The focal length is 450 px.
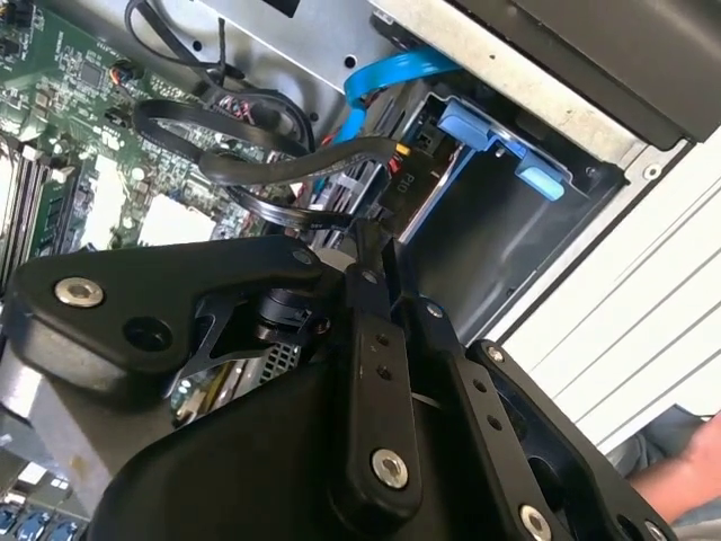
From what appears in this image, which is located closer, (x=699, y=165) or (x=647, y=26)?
(x=647, y=26)

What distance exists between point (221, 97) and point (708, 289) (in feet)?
1.238

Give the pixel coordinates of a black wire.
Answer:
[337,165]

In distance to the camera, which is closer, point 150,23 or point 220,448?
point 220,448

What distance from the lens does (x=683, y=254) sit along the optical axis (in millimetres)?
324

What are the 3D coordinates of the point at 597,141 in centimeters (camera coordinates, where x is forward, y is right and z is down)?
(13.2, 7.1, -3.8)

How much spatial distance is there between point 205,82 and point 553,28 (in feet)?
0.745

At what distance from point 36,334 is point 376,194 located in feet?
0.393

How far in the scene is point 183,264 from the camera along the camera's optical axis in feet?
0.292

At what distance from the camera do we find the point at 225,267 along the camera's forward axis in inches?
3.72

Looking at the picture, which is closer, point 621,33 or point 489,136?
point 621,33

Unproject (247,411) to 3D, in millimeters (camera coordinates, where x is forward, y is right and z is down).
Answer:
(72, -18, 23)

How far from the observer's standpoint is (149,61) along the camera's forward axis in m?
0.277

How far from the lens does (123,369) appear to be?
65 millimetres

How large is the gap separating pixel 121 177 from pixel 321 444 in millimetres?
297

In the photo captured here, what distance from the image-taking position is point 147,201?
0.314 m

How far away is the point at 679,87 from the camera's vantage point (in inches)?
4.83

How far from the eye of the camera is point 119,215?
0.321m
